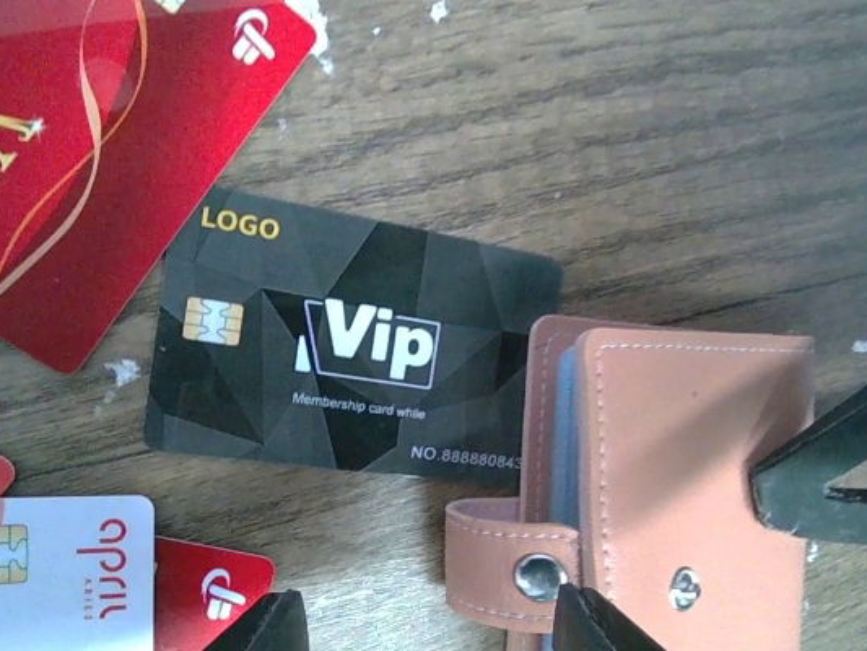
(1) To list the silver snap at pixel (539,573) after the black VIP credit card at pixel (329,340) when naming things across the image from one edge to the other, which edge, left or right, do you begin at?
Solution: left
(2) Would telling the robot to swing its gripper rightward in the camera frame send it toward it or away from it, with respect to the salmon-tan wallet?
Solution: toward it
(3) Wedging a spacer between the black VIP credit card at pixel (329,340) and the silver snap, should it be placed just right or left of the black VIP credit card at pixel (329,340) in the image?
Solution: right
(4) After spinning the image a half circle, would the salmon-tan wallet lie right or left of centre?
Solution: left
